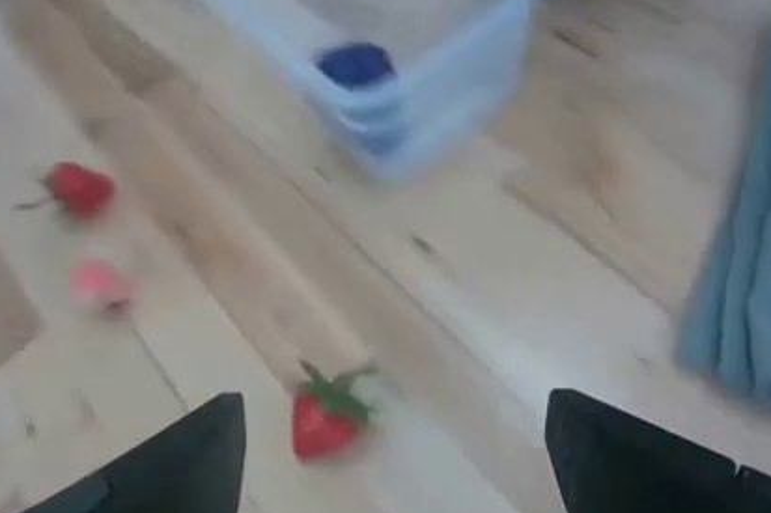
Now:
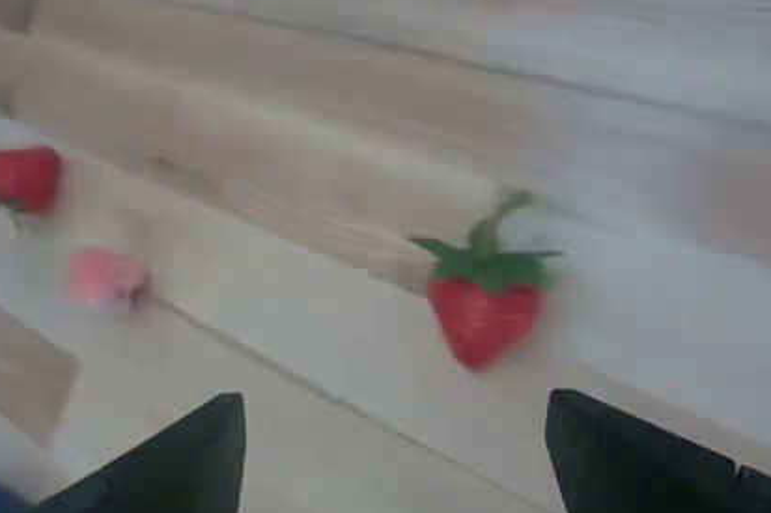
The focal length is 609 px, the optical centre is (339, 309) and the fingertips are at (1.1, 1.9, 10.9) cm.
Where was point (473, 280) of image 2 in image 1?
[321, 400]
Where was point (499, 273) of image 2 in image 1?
[338, 403]
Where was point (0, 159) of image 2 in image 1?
[76, 171]
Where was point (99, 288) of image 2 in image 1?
[93, 291]
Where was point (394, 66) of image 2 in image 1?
[349, 255]
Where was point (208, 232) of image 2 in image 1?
[183, 290]
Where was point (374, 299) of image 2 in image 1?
[262, 385]
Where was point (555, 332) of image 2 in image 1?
[357, 459]
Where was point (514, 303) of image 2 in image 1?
[338, 425]
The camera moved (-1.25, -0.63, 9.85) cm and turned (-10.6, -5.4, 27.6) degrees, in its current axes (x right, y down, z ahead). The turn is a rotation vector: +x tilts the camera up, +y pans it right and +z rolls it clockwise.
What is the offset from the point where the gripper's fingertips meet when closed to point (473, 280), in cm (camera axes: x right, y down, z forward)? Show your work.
Match in image 1: (321, 400)
Lens distortion: small
With the camera's turn undone = (321, 400) rotated by (10.6, 5.4, -27.6) degrees = (394, 275)
Shift in x = 394 - 473 = -79 px
Pixels from centre = 394 - 339 = 55 px
Depth = (focal length * move right - pixels from centre * move ahead) / shift = (609 * (-1.25) - 55 * 9.85) / (-79) = (-761.25 - 541.75) / (-79) = -1303 / (-79) = 16.5 cm
Right of the camera = (x - centre x) * depth / focal length = (473 - 339) * 16.5 / 609 = 3.6 cm
Down from the camera = (y - centre y) * depth / focal length = (280 - 309) * 16.5 / 609 = -0.8 cm
From the fingertips = (right, down, depth) - fingertips = (3.6, -0.8, 16.5) - (1.1, 1.9, 10.9) = (2.5, -2.7, 5.6) cm
Between the fingers? no
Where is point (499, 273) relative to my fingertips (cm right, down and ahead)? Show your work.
Match in image 1: (338, 403)
Lens distortion: small
With the camera's turn undone = (338, 403) rotated by (10.6, 5.4, -27.6) degrees = (410, 270)
Shift in x = 410 - 499 = -89 px
Pixels from centre = 410 - 339 = 71 px
Depth = (focal length * move right - pixels from centre * move ahead) / shift = (609 * (-1.25) - 71 * 9.85) / (-89) = (-761.25 - 699.35) / (-89) = -1460.6 / (-89) = 16.4 cm
Right of the camera = (x - centre x) * depth / focal length = (499 - 339) * 16.4 / 609 = 4.3 cm
Down from the camera = (y - centre y) * depth / focal length = (273 - 309) * 16.4 / 609 = -1.0 cm
From the fingertips = (right, down, depth) - fingertips = (4.3, -1.0, 16.4) - (1.1, 1.9, 10.9) = (3.2, -2.9, 5.5) cm
Between the fingers? no
